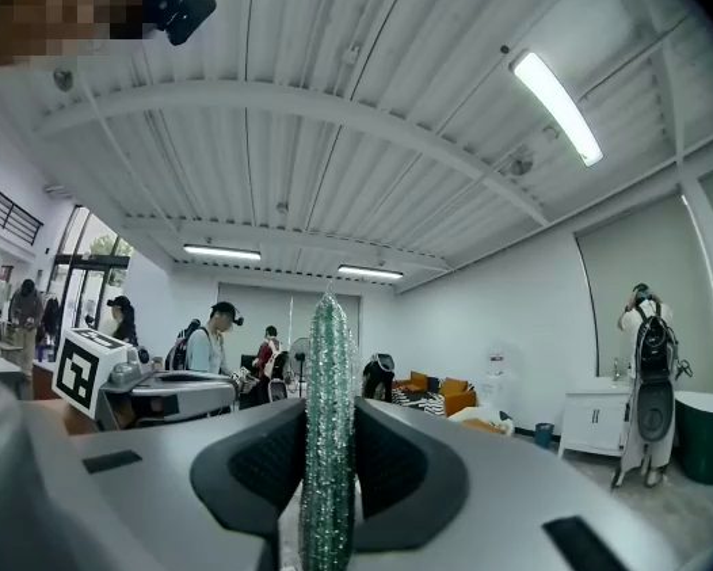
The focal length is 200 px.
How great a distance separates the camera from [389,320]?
17.268 feet

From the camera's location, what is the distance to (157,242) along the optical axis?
111.91 inches

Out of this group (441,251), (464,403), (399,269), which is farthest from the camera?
(399,269)

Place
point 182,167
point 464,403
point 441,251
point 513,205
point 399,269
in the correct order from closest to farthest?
point 182,167 < point 513,205 < point 464,403 < point 441,251 < point 399,269

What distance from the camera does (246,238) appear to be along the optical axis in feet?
8.762

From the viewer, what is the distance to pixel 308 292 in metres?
4.849

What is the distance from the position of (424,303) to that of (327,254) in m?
2.445

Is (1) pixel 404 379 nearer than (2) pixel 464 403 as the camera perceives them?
No

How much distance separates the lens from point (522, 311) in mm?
2523

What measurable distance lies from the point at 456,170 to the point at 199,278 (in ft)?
16.920

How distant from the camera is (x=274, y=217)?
8.435ft

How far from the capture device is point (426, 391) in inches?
144.45

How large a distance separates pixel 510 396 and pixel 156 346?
6779 mm

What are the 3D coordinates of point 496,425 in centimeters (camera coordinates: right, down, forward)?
(170.5, 160.9, 187.4)

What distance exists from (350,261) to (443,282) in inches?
77.70

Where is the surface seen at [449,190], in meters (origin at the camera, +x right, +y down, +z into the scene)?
(1.037, -1.056, 2.100)

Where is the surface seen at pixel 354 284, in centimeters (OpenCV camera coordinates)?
(-5.0, -3.7, 523.4)

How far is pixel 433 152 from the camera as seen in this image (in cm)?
143.7

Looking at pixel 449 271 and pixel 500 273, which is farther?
pixel 449 271

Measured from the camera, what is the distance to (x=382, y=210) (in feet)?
8.208

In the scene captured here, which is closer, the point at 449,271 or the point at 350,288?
the point at 449,271

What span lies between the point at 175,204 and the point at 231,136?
1.452 meters

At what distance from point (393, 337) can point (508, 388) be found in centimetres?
306.5
